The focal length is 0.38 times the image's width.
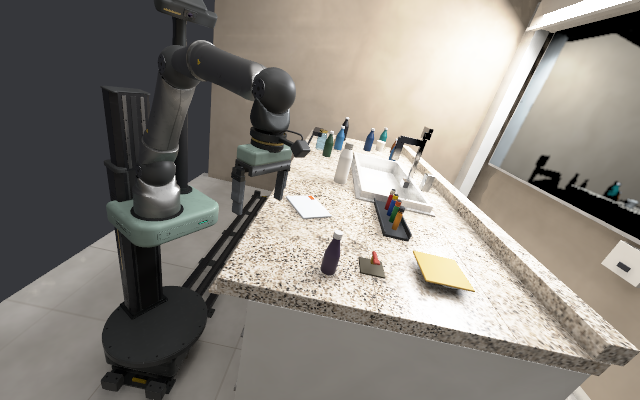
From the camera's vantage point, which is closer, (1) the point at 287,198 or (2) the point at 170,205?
(2) the point at 170,205

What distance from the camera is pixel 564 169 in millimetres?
1895

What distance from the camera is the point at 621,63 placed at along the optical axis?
1671mm

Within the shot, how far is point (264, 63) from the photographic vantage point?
8.925 ft

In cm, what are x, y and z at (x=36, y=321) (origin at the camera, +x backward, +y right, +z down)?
(-131.0, -144.1, 61.7)

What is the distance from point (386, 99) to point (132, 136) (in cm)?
248.1

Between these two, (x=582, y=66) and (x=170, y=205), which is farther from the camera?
(x=582, y=66)

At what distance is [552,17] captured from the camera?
206.4cm

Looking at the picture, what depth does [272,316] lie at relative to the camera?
65.8 cm

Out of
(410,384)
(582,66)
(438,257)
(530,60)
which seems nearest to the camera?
(410,384)

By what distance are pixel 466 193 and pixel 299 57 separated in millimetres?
2377

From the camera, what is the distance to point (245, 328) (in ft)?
2.242

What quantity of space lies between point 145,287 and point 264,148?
1.104 metres

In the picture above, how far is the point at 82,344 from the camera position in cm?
126.1

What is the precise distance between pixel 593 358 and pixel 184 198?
4.476ft

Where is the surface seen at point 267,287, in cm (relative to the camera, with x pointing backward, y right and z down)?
(-62.5, -12.7, 21.2)

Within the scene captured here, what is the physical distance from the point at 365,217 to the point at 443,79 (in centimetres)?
232.0

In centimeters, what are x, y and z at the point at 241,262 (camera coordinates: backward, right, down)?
(-68.3, -20.8, 16.6)

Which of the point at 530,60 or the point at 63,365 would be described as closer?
the point at 63,365

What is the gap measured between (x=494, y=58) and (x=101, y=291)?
12.294ft

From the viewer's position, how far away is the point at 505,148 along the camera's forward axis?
101.10 inches

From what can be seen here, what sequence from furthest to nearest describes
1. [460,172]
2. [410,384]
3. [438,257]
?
1. [460,172]
2. [438,257]
3. [410,384]

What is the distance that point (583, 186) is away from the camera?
1.732m
